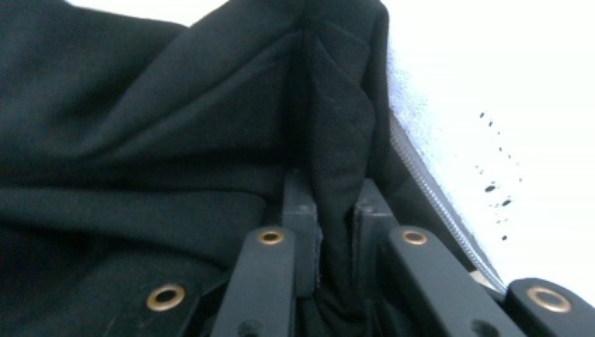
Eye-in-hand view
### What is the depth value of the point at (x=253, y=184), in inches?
4.7 inches.

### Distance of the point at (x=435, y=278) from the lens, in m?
0.061 meters.

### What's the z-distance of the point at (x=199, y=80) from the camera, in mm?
90 millimeters.

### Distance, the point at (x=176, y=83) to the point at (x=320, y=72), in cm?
4.3 centimeters.

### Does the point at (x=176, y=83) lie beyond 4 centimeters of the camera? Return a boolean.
True

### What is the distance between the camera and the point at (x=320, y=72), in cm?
8.2 centimeters.

